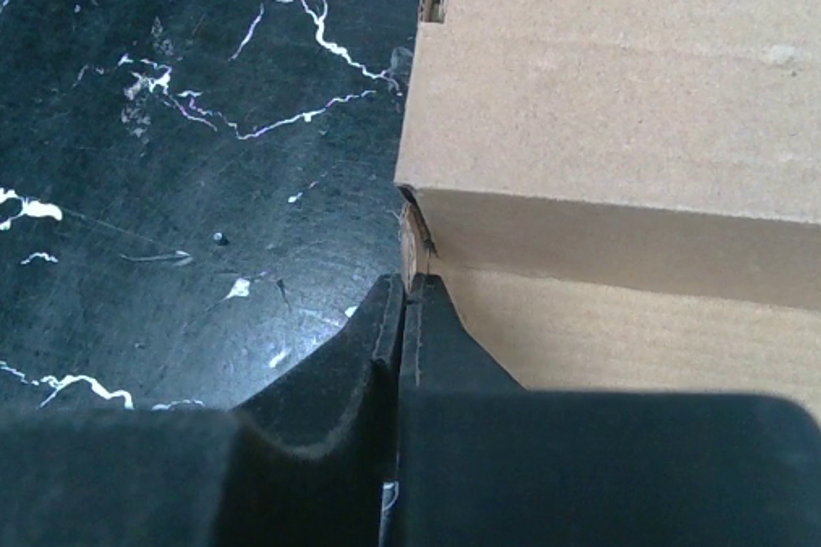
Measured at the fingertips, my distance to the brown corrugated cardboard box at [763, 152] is 7 cm.
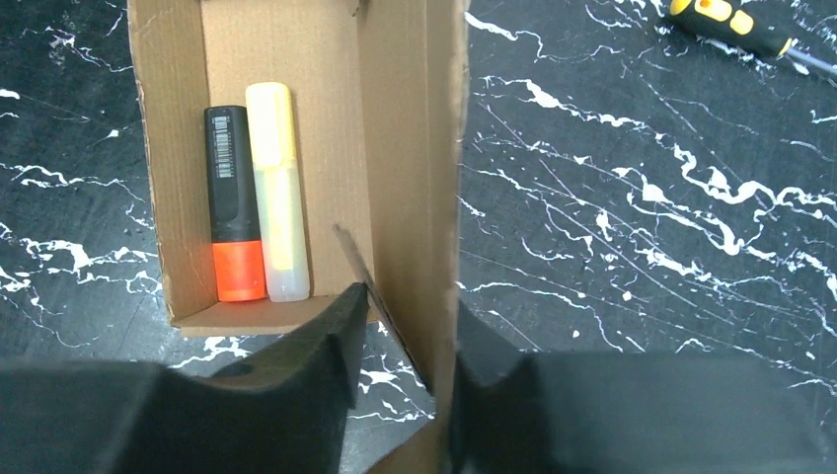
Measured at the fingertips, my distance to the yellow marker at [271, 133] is 13 cm.
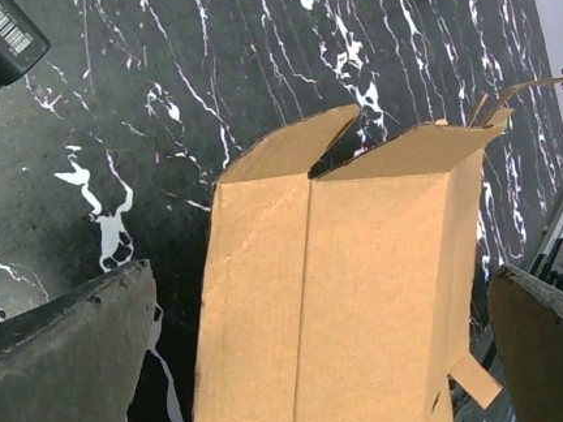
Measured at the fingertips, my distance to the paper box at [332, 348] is 7 cm.
